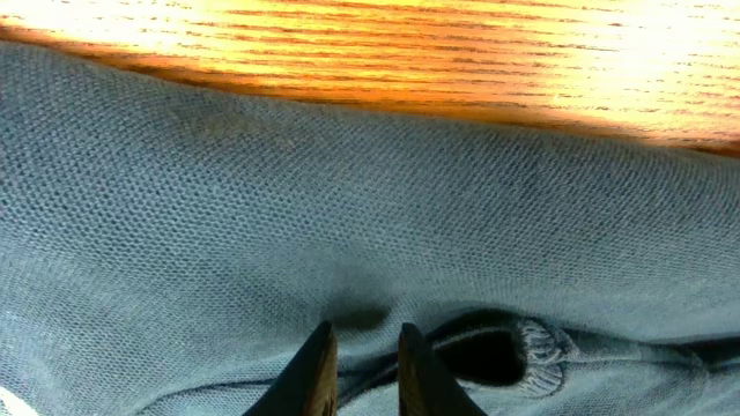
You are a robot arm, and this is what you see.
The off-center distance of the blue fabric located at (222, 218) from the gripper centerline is 25 millimeters to the left.
